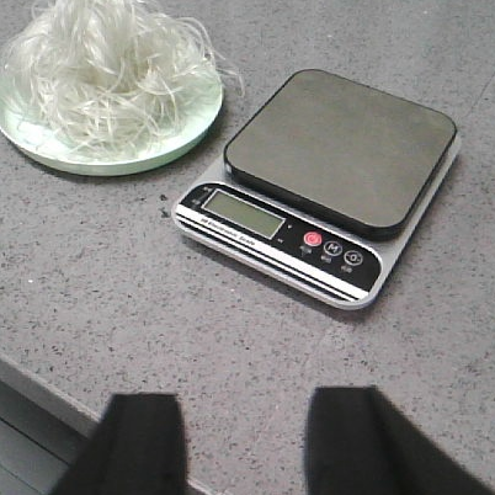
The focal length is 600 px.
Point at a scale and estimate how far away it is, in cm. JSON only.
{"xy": [315, 197], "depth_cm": 40.2}
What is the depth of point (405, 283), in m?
0.405
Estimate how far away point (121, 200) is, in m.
0.443
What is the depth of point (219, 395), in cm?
34.6
